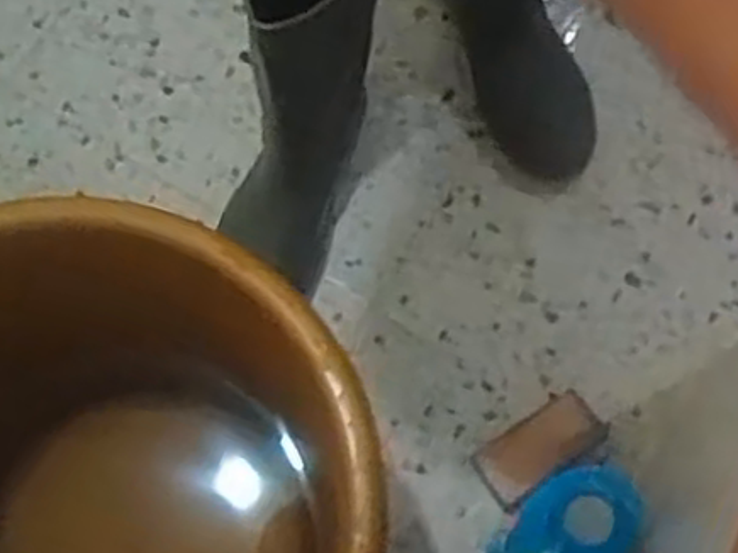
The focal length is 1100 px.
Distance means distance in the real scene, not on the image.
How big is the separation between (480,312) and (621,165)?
18.5 cm

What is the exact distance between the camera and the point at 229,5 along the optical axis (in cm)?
100.9

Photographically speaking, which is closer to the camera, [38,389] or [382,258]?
[38,389]

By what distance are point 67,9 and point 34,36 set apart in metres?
0.040

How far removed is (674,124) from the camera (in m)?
0.978

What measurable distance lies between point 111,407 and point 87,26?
1.215 feet

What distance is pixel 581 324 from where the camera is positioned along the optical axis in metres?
0.928

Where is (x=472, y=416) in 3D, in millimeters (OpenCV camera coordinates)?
(85, 115, 897)

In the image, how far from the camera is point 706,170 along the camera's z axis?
96.5 cm

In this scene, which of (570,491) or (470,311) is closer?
(570,491)

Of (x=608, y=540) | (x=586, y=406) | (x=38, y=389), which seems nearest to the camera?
(x=608, y=540)

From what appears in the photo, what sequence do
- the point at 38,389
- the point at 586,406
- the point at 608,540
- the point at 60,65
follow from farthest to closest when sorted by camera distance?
the point at 60,65 → the point at 586,406 → the point at 38,389 → the point at 608,540

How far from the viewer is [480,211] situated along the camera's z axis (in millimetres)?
954

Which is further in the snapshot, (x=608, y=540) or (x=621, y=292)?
(x=621, y=292)

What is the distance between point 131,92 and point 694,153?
0.504 m

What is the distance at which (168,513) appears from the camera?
906 mm

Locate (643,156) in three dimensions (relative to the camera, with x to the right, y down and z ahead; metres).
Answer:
(0.242, -0.105, 0.969)

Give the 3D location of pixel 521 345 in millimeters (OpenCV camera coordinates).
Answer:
(128, 58, 921)

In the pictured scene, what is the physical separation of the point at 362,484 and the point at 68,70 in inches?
23.12

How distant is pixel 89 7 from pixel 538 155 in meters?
0.435

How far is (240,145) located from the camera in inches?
38.41

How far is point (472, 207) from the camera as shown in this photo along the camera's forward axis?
0.955m

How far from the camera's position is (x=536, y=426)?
2.898 ft
